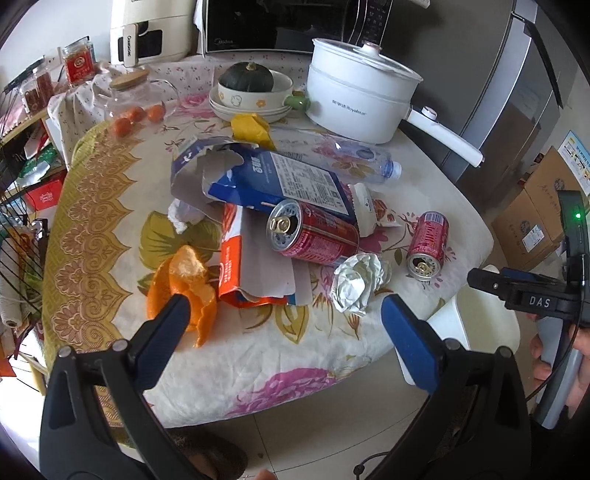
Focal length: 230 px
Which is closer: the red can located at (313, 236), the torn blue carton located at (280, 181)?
red can
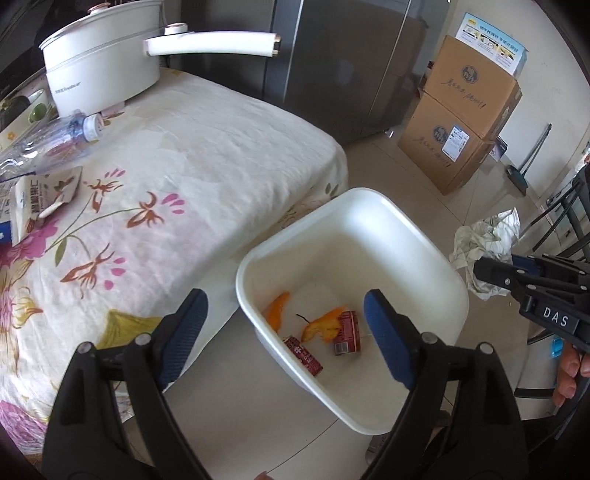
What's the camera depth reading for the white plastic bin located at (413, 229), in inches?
10.0
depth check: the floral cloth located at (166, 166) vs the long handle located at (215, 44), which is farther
long handle
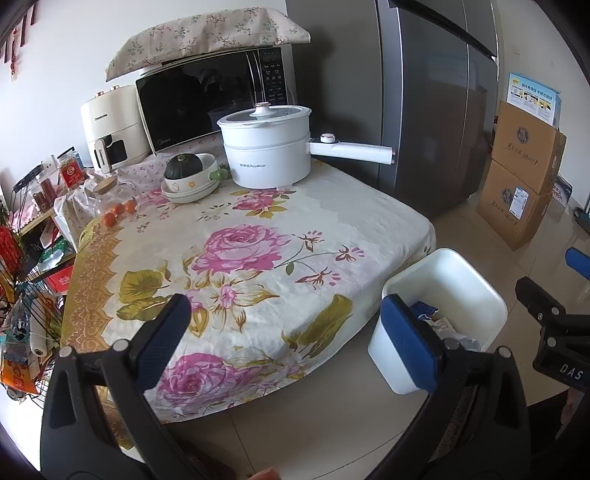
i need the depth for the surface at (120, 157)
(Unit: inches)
22.9
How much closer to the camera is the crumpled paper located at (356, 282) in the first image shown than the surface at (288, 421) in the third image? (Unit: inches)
7.4
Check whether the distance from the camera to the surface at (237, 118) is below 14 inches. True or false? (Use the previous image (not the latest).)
True.
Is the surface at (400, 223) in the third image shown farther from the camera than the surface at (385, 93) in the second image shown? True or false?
False.
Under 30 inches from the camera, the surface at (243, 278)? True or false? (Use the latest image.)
True.
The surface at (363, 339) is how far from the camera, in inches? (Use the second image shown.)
15.6
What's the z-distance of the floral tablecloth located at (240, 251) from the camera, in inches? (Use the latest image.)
15.4
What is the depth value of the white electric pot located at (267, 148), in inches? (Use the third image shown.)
18.3
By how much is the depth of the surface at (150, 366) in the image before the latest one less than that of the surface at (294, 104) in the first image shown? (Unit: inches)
12.1
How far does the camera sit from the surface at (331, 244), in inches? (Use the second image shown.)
13.6
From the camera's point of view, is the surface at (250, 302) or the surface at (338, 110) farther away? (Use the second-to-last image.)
surface at (338, 110)
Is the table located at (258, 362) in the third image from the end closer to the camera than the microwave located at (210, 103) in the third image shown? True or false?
True.
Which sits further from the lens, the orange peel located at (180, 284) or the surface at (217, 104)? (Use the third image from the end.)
surface at (217, 104)
